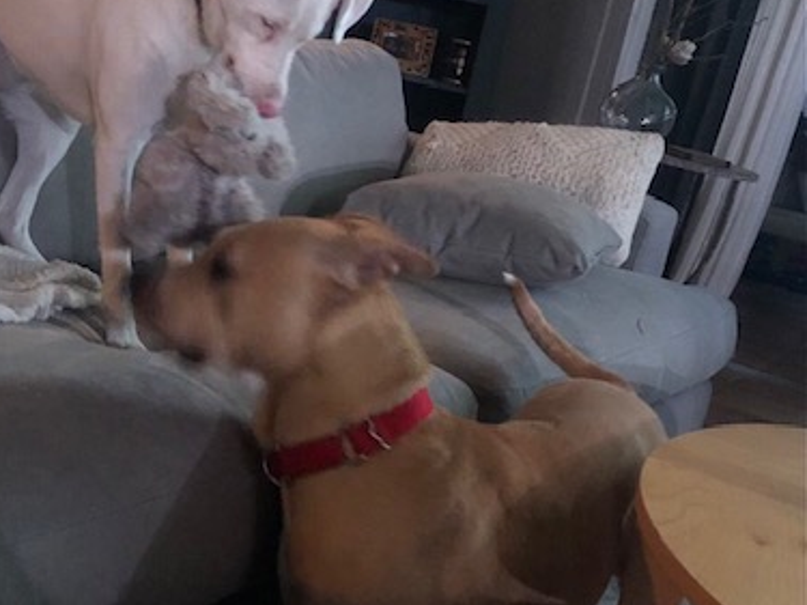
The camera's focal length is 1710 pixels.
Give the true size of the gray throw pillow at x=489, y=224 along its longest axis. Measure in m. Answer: Roughly 0.50 m.
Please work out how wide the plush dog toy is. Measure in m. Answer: Looks like 0.19 m.
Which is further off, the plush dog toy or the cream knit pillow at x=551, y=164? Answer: It's the cream knit pillow.
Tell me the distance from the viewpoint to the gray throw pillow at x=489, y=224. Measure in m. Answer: Roughly 3.15 m.
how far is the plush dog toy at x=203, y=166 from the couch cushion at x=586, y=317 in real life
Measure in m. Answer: About 1.00 m.
